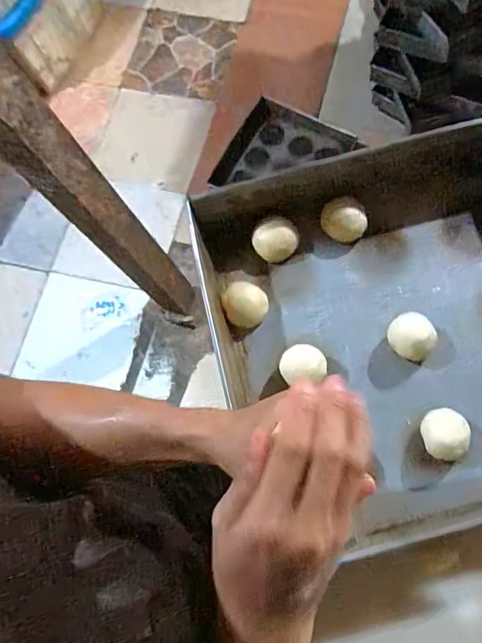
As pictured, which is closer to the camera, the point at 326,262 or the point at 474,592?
the point at 474,592

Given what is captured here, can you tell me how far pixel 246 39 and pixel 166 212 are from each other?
3.116 ft

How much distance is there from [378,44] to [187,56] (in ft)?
2.865

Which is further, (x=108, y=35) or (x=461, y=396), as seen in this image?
(x=108, y=35)

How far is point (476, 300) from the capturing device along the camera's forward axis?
48.2 centimetres

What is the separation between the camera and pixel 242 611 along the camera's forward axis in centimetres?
23.4

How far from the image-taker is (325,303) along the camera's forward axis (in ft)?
1.724

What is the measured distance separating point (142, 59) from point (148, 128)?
26.9 centimetres

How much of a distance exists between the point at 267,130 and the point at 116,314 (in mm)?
898

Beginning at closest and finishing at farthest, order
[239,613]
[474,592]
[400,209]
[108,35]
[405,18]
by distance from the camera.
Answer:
[239,613], [474,592], [400,209], [405,18], [108,35]

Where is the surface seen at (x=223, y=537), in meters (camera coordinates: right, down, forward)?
(-0.009, 0.124, 0.239)

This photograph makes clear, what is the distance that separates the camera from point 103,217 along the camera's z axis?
1079 mm

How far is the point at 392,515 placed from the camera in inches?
16.53

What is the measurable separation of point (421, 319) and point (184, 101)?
182.3 cm

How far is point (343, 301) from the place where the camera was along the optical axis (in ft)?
1.715

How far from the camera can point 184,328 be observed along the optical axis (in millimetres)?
1578

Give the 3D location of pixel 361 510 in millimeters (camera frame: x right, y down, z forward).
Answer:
(130, 207, 432)

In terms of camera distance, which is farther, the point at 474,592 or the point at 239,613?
the point at 474,592

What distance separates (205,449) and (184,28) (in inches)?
86.36

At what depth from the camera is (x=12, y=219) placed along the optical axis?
1.921 meters

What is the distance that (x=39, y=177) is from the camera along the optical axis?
0.956m

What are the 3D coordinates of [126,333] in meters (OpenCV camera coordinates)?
(-0.379, 0.065, 1.656)

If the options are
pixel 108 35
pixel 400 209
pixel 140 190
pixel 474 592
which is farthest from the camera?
pixel 108 35
